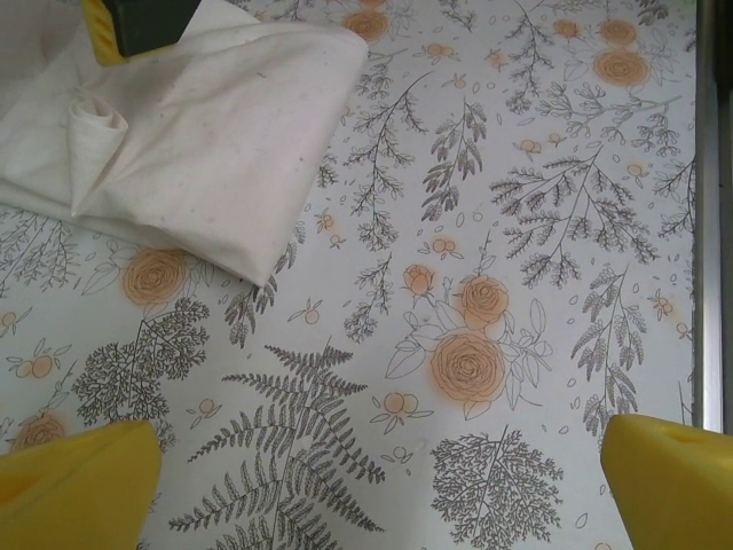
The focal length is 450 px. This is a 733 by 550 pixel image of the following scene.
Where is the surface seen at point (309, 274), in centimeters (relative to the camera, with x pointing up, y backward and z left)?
(0.1, -26.8, 3.6)

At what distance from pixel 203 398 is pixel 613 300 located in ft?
0.764

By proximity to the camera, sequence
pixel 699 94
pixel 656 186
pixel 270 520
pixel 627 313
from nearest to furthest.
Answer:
pixel 270 520 < pixel 627 313 < pixel 656 186 < pixel 699 94

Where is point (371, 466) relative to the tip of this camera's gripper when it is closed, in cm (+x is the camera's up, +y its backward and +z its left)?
(-6.0, -12.5, 0.1)

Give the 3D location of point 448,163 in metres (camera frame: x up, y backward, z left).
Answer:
(0.075, -0.299, -0.052)

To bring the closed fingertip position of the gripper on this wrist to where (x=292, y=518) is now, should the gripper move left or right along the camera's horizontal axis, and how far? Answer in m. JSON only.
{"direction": "left", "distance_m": 0.039}

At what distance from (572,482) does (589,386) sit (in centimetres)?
4.9

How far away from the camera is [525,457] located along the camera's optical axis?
0.217 metres

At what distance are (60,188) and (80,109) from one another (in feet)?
0.237

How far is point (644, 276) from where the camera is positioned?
256mm

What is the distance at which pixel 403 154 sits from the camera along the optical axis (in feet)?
0.997

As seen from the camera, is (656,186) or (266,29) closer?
(656,186)

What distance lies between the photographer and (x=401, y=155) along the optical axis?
304 millimetres

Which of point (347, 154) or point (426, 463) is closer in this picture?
point (426, 463)

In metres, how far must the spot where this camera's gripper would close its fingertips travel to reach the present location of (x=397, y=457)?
0.139

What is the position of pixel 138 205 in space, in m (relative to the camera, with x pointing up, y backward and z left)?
(0.039, -0.245, 0.129)

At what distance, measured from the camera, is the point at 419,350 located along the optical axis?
9.60 inches

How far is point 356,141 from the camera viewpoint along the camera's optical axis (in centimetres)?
31.1

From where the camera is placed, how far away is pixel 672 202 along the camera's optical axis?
276mm

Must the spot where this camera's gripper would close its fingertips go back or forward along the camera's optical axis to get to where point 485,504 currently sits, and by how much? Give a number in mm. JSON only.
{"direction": "forward", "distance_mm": 115}

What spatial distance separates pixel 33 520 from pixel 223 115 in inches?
9.90

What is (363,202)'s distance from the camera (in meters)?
0.288

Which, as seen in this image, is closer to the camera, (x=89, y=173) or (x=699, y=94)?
(x=89, y=173)

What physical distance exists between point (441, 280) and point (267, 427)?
0.412 feet

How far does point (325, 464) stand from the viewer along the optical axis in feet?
0.724

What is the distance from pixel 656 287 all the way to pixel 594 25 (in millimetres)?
229

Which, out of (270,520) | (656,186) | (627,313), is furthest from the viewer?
(656,186)
